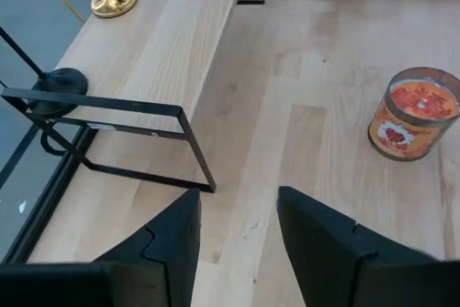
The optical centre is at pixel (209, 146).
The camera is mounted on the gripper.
1. Report the vector from the camera to the orange jar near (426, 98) as three numbers in inches, with axes x right, y down, z forward.
(9.6, -2.1, 12.9)
